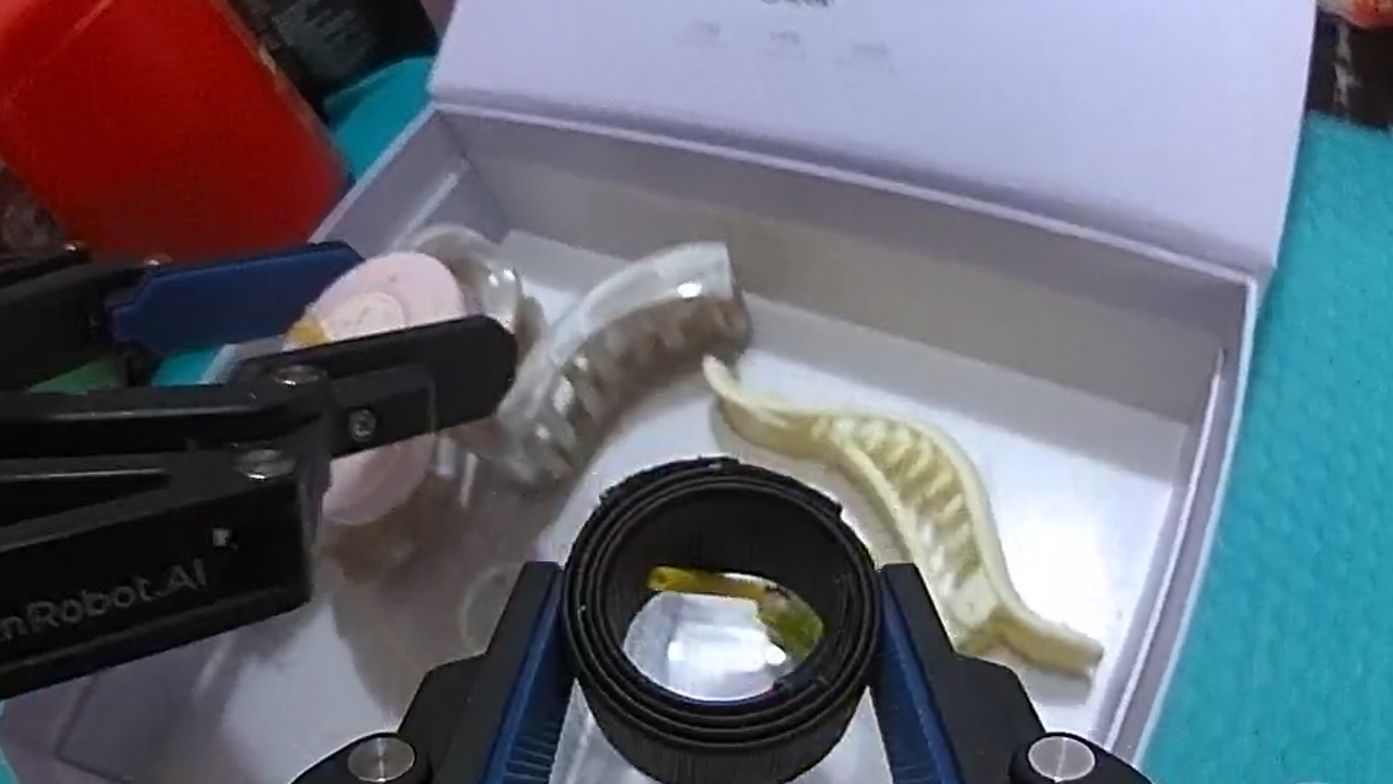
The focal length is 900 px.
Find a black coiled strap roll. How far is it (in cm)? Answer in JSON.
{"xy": [703, 515], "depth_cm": 12.1}
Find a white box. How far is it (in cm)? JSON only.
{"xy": [993, 188], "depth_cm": 16.9}
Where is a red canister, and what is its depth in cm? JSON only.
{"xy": [112, 76], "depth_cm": 22.8}
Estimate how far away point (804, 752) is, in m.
0.102
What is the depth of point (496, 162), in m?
0.254
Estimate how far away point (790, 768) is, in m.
0.104
